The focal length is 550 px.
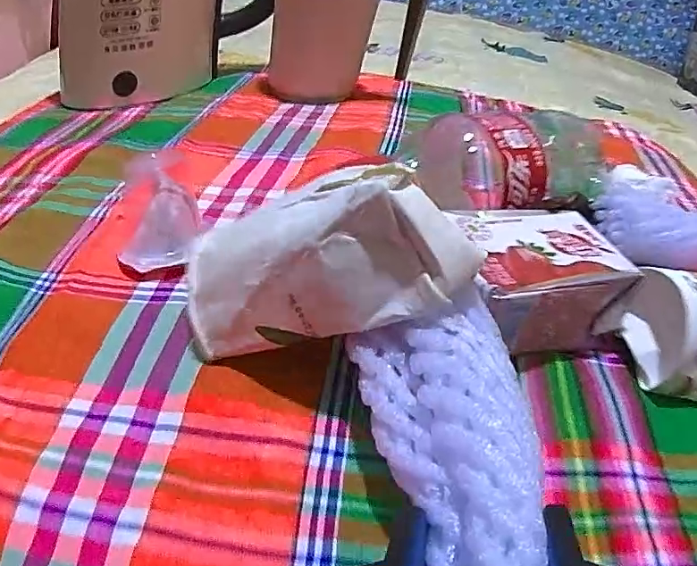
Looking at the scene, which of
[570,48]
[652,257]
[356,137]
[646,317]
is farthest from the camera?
[570,48]

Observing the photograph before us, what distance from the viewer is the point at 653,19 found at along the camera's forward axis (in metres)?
1.27

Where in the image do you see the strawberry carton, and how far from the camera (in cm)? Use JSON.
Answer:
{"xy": [551, 275], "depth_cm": 18.1}

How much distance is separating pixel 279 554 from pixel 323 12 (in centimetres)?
36.0

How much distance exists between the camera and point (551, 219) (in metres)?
0.21

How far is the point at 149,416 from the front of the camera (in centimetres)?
15.9

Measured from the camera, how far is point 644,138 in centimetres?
47.7

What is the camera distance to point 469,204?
0.745ft

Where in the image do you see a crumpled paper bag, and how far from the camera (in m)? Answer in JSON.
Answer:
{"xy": [319, 284], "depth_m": 0.131}

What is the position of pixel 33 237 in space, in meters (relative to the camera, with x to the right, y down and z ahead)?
(-0.153, -0.028, 0.235)

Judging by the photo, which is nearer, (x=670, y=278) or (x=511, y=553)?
(x=511, y=553)

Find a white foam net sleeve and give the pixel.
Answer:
(453, 427)

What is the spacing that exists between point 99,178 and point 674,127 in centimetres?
95.4

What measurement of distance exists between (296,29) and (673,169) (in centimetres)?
33.0

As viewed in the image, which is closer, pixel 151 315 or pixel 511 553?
pixel 511 553

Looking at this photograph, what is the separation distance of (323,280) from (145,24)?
345 mm

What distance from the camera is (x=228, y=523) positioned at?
0.13 metres

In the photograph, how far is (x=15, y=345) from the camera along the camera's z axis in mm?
179

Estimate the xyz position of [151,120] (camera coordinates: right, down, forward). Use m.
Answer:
(-0.142, -0.117, 0.361)

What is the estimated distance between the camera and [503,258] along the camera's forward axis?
18.8 cm
